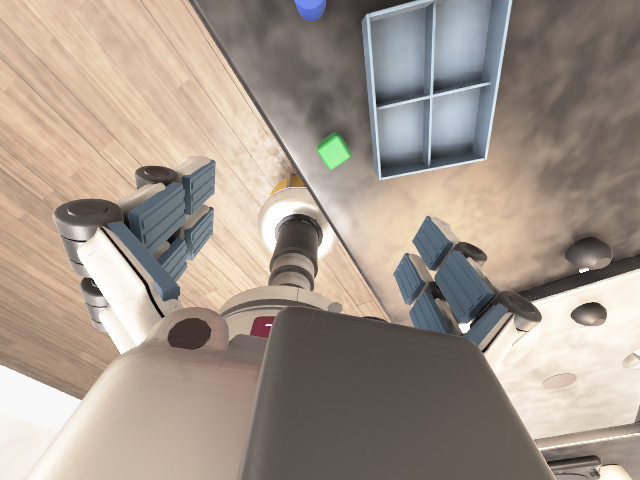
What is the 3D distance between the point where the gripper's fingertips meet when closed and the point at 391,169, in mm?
195

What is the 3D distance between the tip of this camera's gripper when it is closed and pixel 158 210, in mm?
84

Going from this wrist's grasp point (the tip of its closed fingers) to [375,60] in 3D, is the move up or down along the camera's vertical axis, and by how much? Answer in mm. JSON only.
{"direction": "up", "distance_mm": 173}

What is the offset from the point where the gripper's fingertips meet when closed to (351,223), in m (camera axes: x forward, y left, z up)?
(0.211, -0.048, 0.015)

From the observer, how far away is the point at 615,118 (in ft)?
0.924

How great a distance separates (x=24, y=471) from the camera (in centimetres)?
282.2

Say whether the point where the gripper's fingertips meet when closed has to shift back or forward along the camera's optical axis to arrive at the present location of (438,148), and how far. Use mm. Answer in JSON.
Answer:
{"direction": "forward", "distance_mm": 148}

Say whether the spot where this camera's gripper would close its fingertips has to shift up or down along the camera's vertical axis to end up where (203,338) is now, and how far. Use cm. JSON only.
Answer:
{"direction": "down", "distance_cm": 2.9}

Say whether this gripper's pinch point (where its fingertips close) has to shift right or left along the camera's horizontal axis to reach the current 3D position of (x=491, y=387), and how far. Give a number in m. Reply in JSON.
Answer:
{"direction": "right", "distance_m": 0.023}

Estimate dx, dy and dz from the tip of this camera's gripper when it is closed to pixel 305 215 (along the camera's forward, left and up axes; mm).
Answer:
(808, 54, 86)

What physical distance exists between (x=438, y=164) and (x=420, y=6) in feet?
0.478

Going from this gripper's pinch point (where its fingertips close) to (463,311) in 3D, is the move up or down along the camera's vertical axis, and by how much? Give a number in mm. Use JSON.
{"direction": "down", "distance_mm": 39}

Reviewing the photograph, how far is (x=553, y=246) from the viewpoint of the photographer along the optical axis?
37.9cm

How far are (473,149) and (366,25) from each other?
0.595ft

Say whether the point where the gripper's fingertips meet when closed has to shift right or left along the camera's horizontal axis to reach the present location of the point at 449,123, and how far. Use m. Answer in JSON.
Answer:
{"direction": "right", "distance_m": 0.150}

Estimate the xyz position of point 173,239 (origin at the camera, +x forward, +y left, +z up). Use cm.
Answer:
(11.4, 6.7, 0.0)

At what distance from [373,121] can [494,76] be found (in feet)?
0.388

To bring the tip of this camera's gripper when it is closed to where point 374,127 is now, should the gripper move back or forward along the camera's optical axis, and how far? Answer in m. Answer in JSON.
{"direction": "forward", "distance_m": 0.113}

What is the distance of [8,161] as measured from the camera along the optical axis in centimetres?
125.7

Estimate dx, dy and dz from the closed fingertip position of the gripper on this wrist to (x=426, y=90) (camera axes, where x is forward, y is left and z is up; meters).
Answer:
(0.108, -0.113, 0.147)
